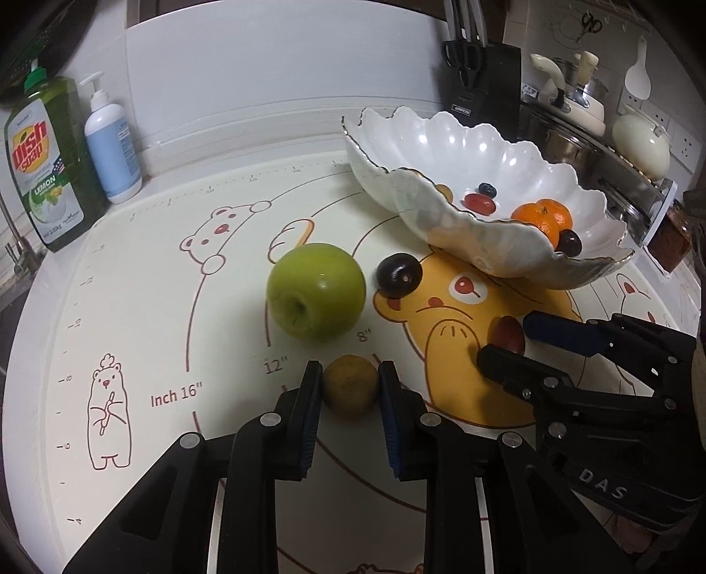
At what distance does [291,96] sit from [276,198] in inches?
8.90

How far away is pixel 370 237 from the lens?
0.666ft

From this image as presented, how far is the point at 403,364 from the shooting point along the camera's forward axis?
138 millimetres

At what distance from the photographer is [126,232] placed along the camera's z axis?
0.666 ft

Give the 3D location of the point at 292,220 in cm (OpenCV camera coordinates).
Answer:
(-4.7, -6.5, 21.2)

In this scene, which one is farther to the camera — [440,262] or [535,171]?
[535,171]

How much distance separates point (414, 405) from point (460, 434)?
21 millimetres

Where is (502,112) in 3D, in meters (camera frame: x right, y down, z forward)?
(0.272, -0.333, 0.340)

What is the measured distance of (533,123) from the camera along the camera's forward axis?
395 mm

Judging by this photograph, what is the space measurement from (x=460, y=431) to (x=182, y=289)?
180mm

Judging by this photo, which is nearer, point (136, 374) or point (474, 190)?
point (136, 374)

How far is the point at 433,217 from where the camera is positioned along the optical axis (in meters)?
0.138

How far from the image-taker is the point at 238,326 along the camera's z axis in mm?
146

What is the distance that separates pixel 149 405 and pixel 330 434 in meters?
0.100

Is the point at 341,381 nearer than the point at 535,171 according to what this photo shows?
Yes

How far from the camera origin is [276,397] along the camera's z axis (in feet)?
0.402

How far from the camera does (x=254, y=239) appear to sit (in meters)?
0.196

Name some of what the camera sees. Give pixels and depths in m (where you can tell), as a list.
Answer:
- dark plum (398, 274): 0.151 m
- green apple (316, 291): 0.115 m
- small yellow-brown round fruit (351, 387): 0.104 m
- black knife block (485, 84)
- dish soap bottle (48, 163)
- bear-print mat (154, 309): 0.149 m
